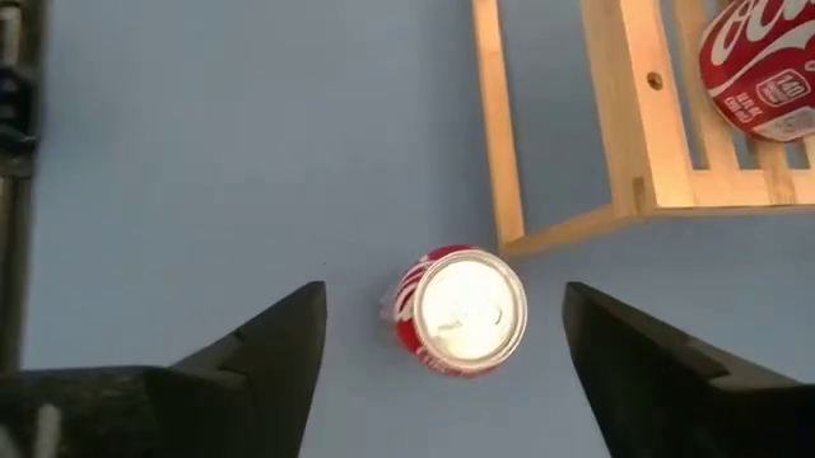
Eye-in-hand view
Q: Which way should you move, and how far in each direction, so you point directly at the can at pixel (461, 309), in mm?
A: Right 8 millimetres, then down 28 millimetres
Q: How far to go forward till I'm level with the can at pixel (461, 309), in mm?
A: 42 millimetres
